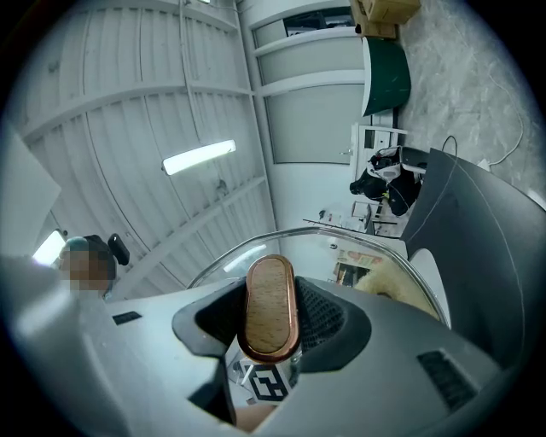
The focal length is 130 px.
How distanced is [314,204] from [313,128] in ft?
5.784

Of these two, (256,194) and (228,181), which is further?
(256,194)

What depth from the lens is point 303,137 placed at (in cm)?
252.2

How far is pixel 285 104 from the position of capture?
2.262 meters

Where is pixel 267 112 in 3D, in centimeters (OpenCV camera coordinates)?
(-12.3, -240.8, 252.9)

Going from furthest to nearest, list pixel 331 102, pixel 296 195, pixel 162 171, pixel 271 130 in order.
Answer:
pixel 296 195 > pixel 271 130 > pixel 331 102 > pixel 162 171

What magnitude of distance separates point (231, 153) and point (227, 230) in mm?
1577

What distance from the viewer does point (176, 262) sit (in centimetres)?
166.3

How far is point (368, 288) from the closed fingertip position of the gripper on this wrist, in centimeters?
11.5

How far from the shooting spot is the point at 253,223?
11.251 feet

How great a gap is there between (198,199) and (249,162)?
152.4 cm

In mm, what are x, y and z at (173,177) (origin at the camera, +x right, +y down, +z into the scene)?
(-1383, -527, 1504)

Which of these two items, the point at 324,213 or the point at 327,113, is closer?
the point at 327,113

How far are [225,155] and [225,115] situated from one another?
801 mm

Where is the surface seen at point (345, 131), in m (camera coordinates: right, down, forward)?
(1.403, -1.627, 2.051)

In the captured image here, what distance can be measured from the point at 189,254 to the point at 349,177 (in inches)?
132.96

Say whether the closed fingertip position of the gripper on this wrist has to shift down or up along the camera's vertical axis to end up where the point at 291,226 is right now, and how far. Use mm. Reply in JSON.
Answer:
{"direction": "down", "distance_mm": 287}

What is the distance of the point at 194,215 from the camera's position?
1888 millimetres

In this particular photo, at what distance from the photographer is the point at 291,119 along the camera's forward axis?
2.395 meters

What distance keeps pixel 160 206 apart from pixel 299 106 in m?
3.063

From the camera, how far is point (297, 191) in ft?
10.668

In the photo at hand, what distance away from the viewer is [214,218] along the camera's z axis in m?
2.287

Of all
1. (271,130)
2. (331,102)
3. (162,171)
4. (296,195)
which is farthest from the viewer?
(296,195)

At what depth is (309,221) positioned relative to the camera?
3018 mm

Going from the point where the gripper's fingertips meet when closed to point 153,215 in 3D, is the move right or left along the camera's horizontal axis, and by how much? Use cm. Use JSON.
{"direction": "left", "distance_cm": 155.1}

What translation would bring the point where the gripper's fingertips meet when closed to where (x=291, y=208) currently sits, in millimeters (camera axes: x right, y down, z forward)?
(533, -251, 3506)
